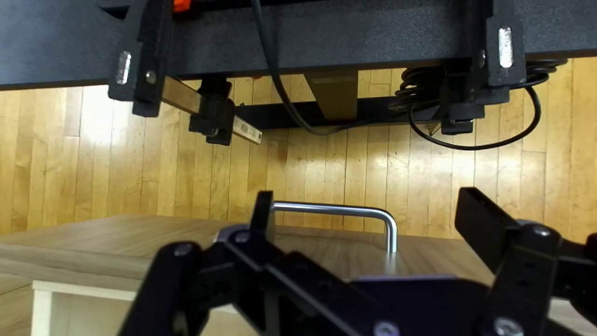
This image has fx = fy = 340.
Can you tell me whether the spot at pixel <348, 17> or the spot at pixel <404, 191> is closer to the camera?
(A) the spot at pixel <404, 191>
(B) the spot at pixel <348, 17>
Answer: B
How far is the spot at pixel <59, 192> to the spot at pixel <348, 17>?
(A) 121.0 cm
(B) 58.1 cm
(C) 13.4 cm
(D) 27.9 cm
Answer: A
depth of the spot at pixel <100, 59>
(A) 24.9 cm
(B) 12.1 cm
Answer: A
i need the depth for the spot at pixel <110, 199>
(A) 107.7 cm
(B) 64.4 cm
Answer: A
